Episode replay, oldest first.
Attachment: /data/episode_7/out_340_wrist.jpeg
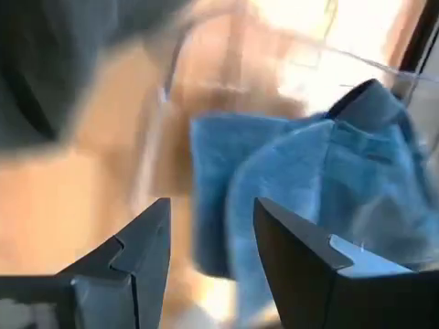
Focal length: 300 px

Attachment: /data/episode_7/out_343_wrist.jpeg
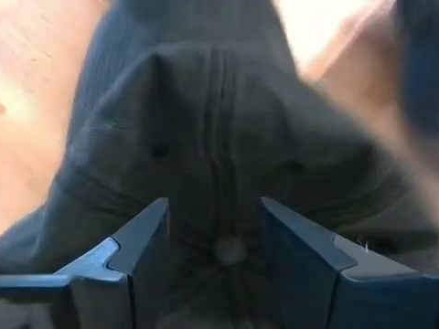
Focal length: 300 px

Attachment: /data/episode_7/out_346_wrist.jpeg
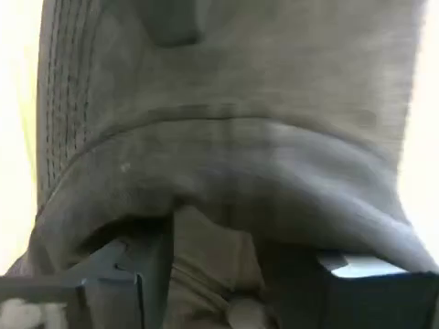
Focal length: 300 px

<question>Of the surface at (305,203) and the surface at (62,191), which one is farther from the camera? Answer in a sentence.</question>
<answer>Measured from the camera, the farther of the surface at (62,191) and the surface at (305,203) is the surface at (62,191).</answer>
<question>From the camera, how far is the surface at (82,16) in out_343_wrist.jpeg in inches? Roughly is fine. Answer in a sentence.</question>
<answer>The z-distance from the camera to the surface at (82,16) in out_343_wrist.jpeg is 7 in.</answer>
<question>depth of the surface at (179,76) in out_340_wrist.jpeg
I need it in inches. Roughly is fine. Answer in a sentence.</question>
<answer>Along the camera's viewing axis, the surface at (179,76) in out_340_wrist.jpeg is 9 in out.</answer>
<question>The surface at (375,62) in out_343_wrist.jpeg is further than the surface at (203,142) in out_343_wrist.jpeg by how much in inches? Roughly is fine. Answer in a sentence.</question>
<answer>The surface at (375,62) in out_343_wrist.jpeg is farther from the camera than the surface at (203,142) in out_343_wrist.jpeg by 4 in.</answer>
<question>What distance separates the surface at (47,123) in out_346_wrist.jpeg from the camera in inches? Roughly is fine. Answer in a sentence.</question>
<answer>Measured from the camera, the surface at (47,123) in out_346_wrist.jpeg is 5 in away.</answer>
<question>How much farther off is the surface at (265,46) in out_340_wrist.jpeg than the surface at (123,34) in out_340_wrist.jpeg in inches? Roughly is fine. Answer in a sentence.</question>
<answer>The camera's distance to the surface at (265,46) in out_340_wrist.jpeg is greater than its distance to the surface at (123,34) in out_340_wrist.jpeg by 2 in.</answer>
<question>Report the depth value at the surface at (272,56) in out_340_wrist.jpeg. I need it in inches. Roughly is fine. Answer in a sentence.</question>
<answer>The surface at (272,56) in out_340_wrist.jpeg is at a depth of 11 in.</answer>
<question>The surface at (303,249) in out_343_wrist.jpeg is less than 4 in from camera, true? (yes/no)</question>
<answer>yes</answer>
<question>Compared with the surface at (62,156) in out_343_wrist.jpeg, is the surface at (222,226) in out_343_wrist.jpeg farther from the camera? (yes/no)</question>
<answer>no</answer>
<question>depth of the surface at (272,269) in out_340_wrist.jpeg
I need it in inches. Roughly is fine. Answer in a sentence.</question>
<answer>Measured from the camera, the surface at (272,269) in out_340_wrist.jpeg is 4 in away.</answer>
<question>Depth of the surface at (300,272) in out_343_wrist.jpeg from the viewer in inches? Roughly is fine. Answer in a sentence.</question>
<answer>The surface at (300,272) in out_343_wrist.jpeg appears at a camera distance of 3 in.</answer>
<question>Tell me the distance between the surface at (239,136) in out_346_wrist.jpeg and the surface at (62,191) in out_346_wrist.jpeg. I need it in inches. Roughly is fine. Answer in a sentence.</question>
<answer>The estimated distance from the surface at (62,191) in out_346_wrist.jpeg to the surface at (239,136) in out_346_wrist.jpeg is 3 in.</answer>
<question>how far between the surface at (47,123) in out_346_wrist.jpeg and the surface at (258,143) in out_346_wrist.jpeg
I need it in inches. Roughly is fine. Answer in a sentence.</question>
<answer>The surface at (258,143) in out_346_wrist.jpeg lies at a distance from the surface at (47,123) in out_346_wrist.jpeg of about 4 in.</answer>
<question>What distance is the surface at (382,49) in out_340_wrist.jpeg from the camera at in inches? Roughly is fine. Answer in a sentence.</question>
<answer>The distance between the lens and the surface at (382,49) in out_340_wrist.jpeg is 13 in.</answer>
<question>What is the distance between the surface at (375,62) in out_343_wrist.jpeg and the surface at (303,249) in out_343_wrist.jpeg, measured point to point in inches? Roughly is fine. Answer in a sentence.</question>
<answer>Measured point to point, the surface at (375,62) in out_343_wrist.jpeg and the surface at (303,249) in out_343_wrist.jpeg are 8 in apart.</answer>
